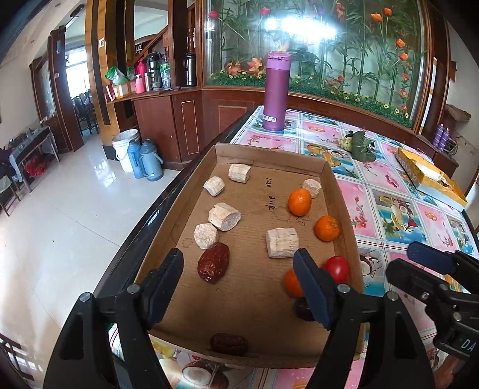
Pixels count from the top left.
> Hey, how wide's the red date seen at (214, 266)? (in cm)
Roughly 2.9 centimetres.
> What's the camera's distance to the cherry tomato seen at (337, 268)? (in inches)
Roughly 6.2 inches.
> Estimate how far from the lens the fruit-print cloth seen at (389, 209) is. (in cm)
Roughly 25.6 centimetres.
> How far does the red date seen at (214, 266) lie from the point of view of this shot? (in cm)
Roughly 16.2 centimetres.
